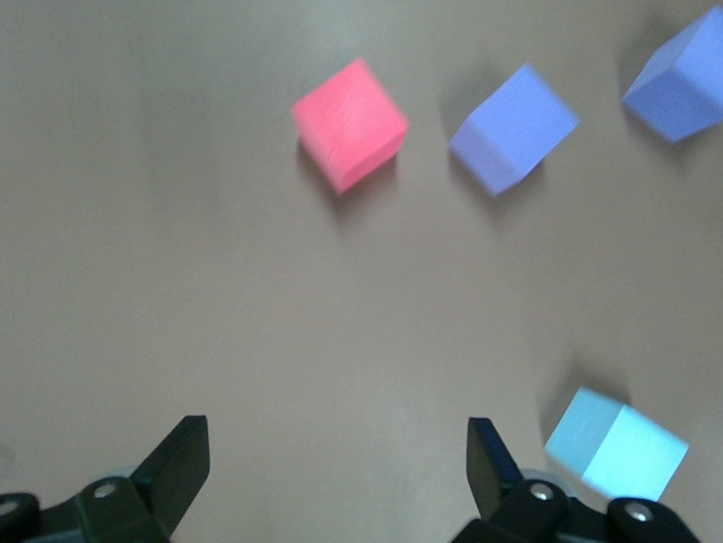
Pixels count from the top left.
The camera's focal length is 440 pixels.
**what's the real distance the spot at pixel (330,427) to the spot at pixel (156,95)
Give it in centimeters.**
~31.1cm.

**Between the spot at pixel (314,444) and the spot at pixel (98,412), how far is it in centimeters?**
~17.8cm.

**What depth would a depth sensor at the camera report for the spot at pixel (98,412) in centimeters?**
~35.4cm.

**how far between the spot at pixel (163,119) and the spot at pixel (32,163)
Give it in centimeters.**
~11.1cm.

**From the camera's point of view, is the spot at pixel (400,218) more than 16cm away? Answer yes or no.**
Yes.

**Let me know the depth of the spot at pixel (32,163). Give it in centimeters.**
~35.4cm.

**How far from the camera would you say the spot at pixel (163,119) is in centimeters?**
~36.1cm.

